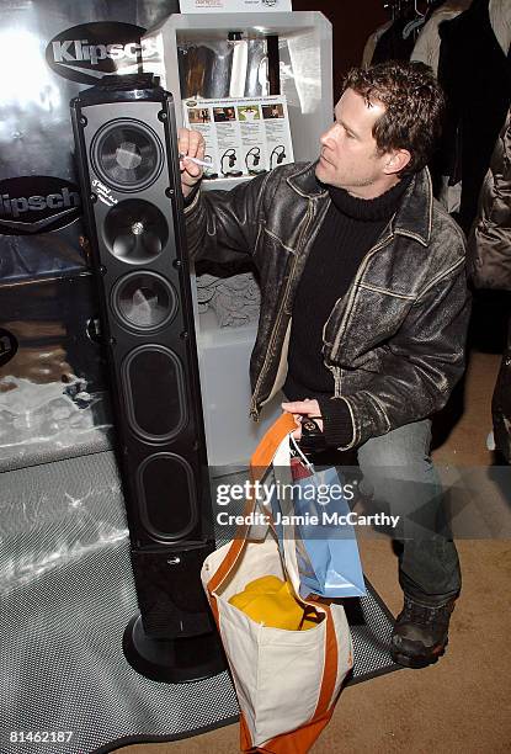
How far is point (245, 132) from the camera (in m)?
2.002
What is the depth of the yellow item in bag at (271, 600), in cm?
126.9
